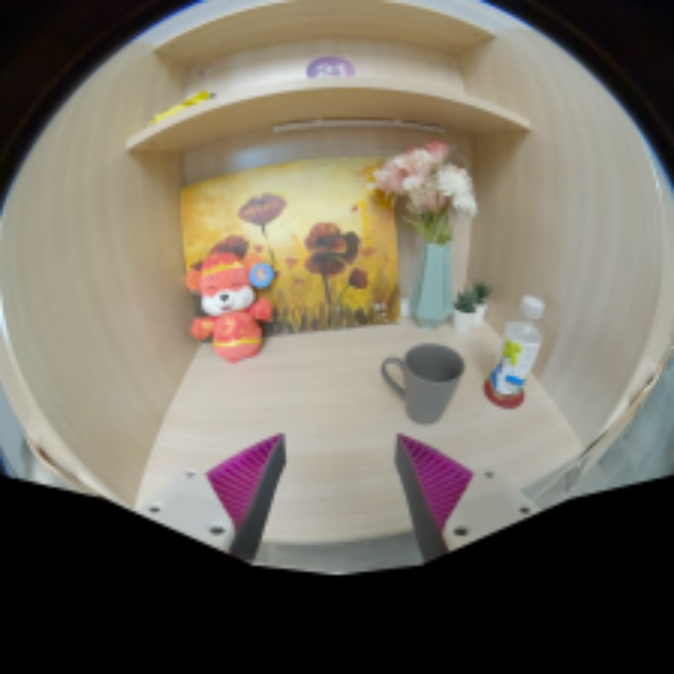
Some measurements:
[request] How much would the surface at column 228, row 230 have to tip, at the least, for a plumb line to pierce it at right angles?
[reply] 77°.
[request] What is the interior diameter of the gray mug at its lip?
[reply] 3.2 inches.
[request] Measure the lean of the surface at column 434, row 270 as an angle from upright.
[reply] 8°.
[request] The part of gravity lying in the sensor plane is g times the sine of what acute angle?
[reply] 57°.
